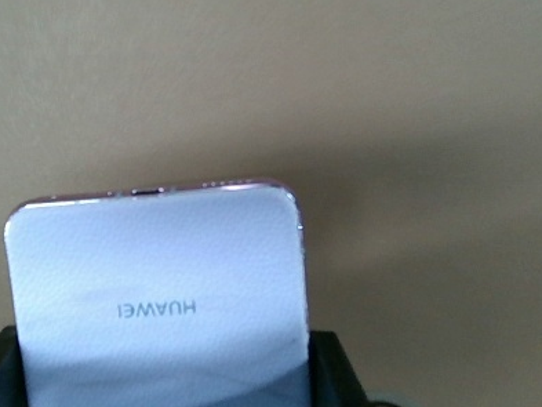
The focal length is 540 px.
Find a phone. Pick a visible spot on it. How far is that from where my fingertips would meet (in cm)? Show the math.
Where the fingertips would meet: at (175, 349), depth ≈ 16.4 cm
Phone: at (162, 308), depth ≈ 13.7 cm
Forward = object depth - fingertip depth = 13.7 - 16.4 = -2.7 cm
Right of the fingertips ≈ -0.2 cm
Down from the fingertips ≈ -2.0 cm
Straight-line distance = √(forward² + right² + down²) = √((-2.7)² + (-0.2)² + (-2.0)²) = 3.4 cm
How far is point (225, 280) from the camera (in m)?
0.137
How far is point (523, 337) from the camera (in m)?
0.200
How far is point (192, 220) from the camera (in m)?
0.136
